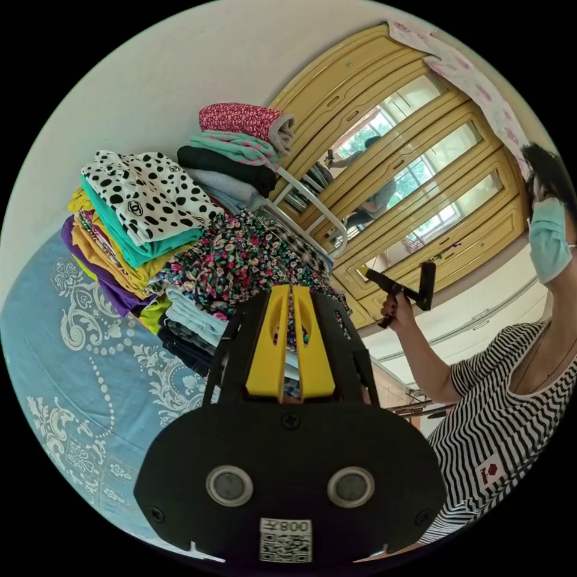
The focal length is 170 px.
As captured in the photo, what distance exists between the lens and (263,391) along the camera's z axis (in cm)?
6.2

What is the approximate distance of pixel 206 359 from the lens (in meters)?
0.484

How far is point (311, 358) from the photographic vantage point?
0.244ft

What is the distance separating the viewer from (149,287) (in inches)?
15.71

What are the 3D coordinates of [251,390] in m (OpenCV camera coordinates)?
(-0.016, 0.039, 0.062)

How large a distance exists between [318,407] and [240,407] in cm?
2.8

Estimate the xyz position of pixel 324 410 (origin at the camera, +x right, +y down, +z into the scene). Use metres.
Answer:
(0.012, 0.040, 0.050)

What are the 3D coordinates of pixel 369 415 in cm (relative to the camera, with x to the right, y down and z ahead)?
(2.8, 4.3, 4.7)

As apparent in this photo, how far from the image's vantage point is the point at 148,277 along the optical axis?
36.2 centimetres

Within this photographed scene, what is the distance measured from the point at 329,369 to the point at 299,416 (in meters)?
0.027

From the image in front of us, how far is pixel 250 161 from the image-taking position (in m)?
0.677

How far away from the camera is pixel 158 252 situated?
353mm

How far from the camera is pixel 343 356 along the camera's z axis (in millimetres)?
74

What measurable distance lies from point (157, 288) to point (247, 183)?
699mm

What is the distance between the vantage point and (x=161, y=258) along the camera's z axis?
377 millimetres
